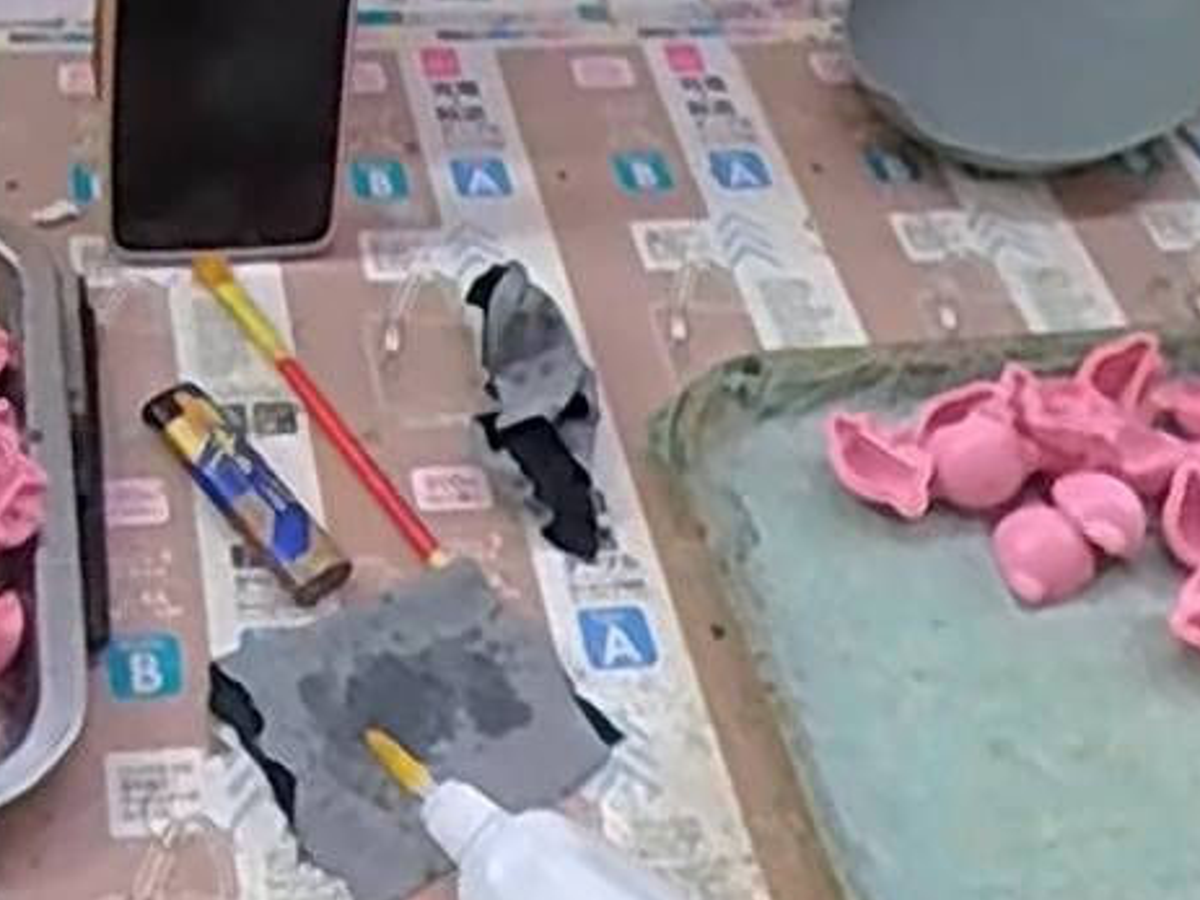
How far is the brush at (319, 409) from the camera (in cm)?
58.0
